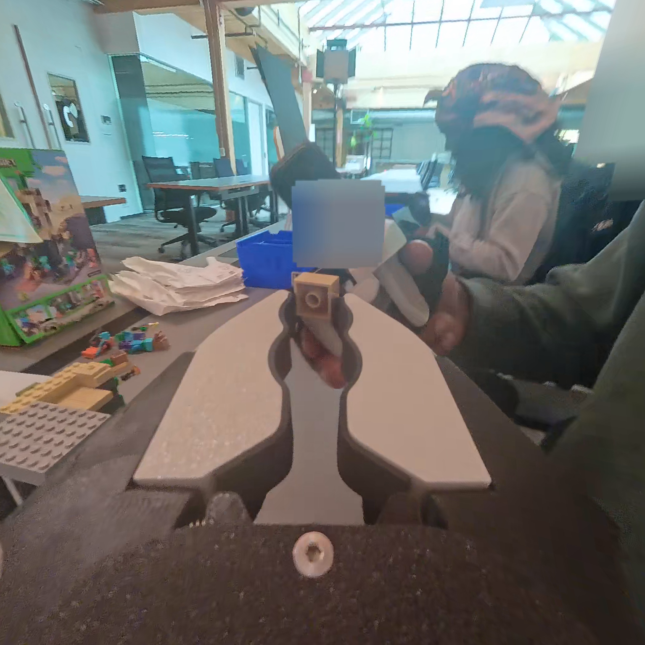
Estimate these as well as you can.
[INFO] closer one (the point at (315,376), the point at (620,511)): point at (620,511)
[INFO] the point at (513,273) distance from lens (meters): 0.900
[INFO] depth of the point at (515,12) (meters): 5.012
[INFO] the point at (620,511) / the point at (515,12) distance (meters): 7.206
